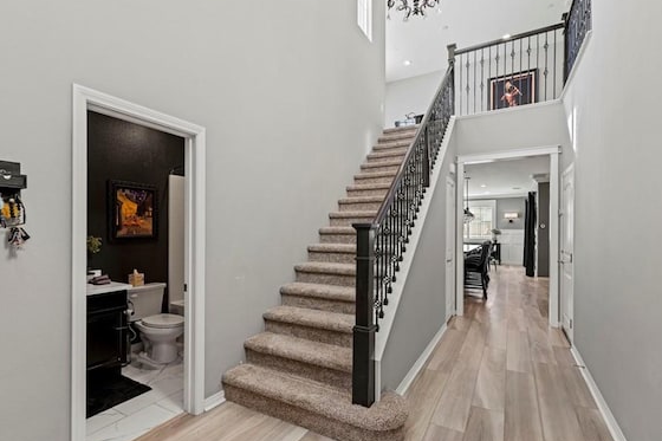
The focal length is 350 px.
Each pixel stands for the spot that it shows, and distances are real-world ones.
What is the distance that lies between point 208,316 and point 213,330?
0.41 feet

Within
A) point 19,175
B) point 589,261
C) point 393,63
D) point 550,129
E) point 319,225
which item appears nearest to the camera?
point 19,175

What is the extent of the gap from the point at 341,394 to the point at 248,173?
73.4 inches

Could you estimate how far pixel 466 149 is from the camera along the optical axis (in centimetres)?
546

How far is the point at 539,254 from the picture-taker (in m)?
9.70

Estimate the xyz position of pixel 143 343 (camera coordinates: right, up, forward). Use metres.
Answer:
(-1.97, -1.29, 3.63)

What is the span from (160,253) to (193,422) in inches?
87.7

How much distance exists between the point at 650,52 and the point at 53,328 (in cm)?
340

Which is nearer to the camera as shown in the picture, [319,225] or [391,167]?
[319,225]

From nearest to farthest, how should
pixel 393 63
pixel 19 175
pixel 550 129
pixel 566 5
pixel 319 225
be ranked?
pixel 19 175, pixel 319 225, pixel 550 129, pixel 566 5, pixel 393 63

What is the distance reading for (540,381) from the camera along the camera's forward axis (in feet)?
10.4

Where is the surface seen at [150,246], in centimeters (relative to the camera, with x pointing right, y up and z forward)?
(-209, -30, 398)

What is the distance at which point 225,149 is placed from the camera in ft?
8.96

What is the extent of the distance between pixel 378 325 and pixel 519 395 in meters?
1.40

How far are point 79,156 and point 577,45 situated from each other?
4860 mm

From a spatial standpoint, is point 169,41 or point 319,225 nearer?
point 169,41

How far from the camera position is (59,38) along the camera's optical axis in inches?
67.6

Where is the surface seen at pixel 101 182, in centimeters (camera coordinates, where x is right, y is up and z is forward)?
(-236, 39, 349)

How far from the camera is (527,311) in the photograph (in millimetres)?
5805

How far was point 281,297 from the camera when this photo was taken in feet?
11.1

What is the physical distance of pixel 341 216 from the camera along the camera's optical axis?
422cm

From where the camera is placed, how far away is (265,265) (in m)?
3.17

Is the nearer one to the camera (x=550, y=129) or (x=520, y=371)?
(x=520, y=371)
